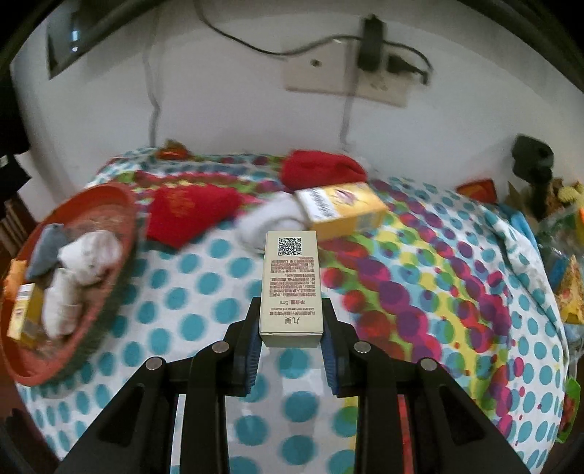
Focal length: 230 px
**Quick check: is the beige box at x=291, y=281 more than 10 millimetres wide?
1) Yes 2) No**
1) Yes

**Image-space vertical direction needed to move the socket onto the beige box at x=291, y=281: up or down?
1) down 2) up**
1) down

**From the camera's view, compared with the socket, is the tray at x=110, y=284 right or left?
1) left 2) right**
1) left

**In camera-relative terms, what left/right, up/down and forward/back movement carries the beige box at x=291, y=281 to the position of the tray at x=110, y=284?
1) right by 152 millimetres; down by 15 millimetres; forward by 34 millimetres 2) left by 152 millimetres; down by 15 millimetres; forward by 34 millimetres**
2) left by 152 millimetres; down by 15 millimetres; forward by 34 millimetres

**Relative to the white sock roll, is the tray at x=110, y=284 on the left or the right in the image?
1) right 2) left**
2) left

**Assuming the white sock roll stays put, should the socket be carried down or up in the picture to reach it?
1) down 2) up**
1) down

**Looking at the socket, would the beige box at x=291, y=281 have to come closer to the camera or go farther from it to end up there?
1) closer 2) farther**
2) farther

